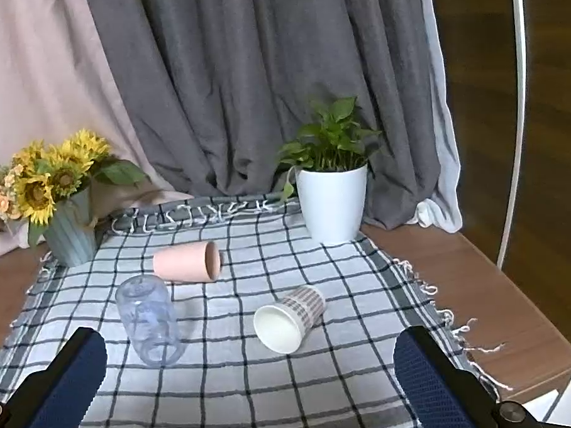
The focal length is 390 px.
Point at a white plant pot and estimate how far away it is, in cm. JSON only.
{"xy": [332, 198], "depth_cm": 69.0}
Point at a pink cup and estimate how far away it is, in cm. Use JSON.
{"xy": [186, 261], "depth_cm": 64.9}
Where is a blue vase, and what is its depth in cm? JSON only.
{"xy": [71, 235], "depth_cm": 74.6}
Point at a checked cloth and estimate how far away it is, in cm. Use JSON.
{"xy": [238, 425], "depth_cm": 39.8}
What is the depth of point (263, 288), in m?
0.639
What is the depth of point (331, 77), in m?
0.716
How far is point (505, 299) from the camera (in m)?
0.516
